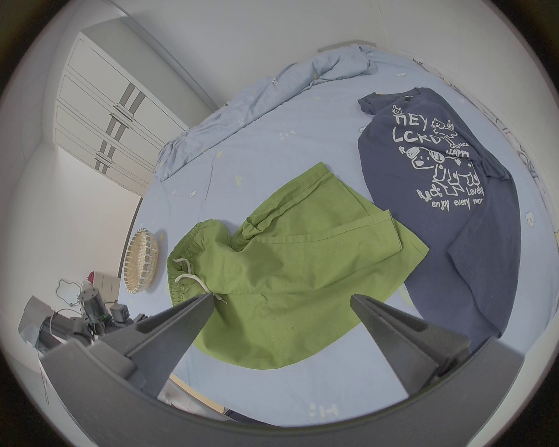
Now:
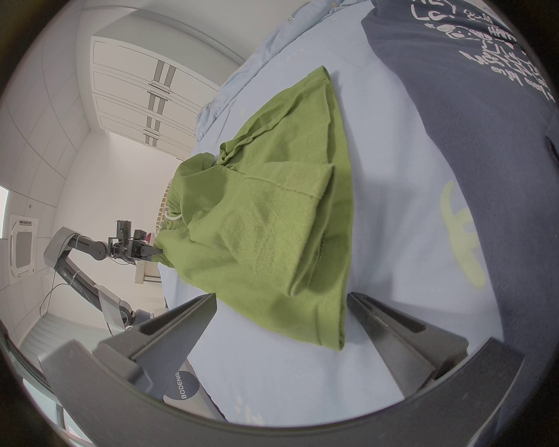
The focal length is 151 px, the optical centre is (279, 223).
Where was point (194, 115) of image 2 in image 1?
[153, 147]
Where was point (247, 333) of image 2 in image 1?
[313, 359]
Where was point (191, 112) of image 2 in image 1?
[150, 144]
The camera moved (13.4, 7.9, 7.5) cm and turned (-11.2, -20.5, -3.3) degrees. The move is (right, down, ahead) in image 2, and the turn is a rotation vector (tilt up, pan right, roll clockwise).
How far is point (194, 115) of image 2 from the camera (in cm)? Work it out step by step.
In image 1: (153, 147)
Lens distortion: too large to triangulate
Depth by eye ≈ 122.4 cm
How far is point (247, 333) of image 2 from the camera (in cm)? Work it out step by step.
In image 1: (313, 359)
Lens distortion: too large to triangulate
Depth by eye ≈ 11.2 cm
